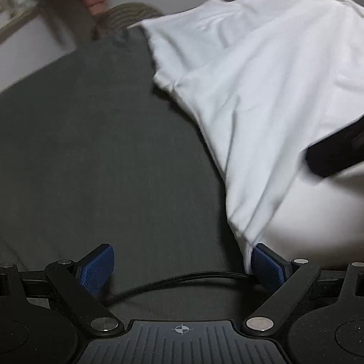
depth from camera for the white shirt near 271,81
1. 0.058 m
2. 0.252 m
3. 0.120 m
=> 2
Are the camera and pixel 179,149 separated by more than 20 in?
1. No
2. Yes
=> 1
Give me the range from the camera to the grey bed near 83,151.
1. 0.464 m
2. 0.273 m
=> 2
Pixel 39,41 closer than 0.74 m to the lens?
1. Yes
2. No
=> 2
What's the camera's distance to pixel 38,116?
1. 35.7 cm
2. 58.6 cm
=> 1
